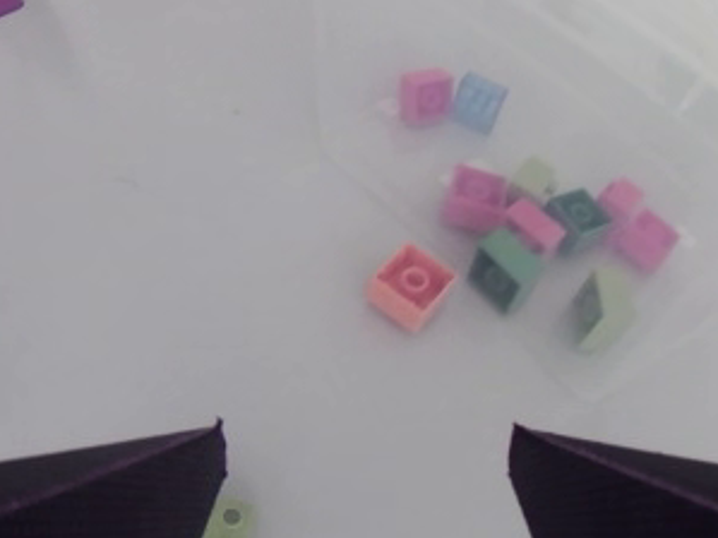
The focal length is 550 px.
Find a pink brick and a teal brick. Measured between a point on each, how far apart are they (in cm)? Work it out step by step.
Pink brick: pixel (527, 219), depth ≈ 22.8 cm
Teal brick: pixel (505, 267), depth ≈ 26.4 cm
Difference across the image ≈ 1.9 cm
Depth difference = 26.4 - 22.8 = 3.6 cm
Straight-line distance = √(difference across the image² + depth difference²) = √(1.9² + 3.6²) = 4.1 cm
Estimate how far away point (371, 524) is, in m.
0.22
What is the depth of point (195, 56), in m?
0.38
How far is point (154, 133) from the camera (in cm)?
33.0
